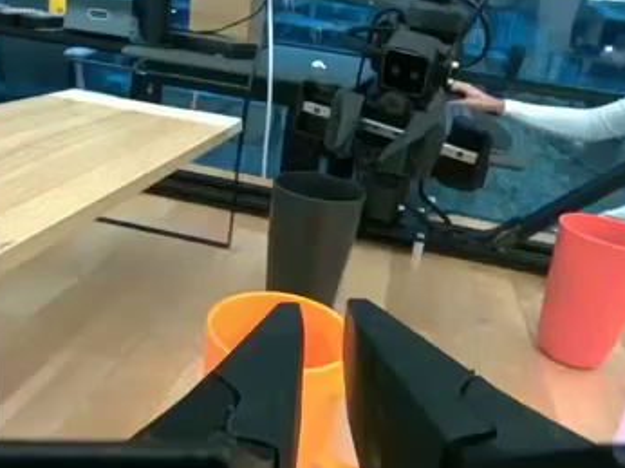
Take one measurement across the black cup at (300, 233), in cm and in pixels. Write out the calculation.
True size ≈ 7.0 cm
Endpoints: (269, 225), (351, 246)
Size in the image = √((351 − 269)² + (246 − 225)²) = 85 px
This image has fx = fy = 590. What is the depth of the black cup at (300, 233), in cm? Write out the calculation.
Distance = focal length × true size ÷ size in the image = 590 × 7.0 ÷ 85 = 48.6 cm
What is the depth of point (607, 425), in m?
0.456
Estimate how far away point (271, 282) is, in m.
0.505
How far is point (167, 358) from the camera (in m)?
0.460
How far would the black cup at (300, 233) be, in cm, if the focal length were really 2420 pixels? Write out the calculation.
Distance = focal length × true size ÷ size in the image = 2420 × 7.0 ÷ 85 = 199.3 cm
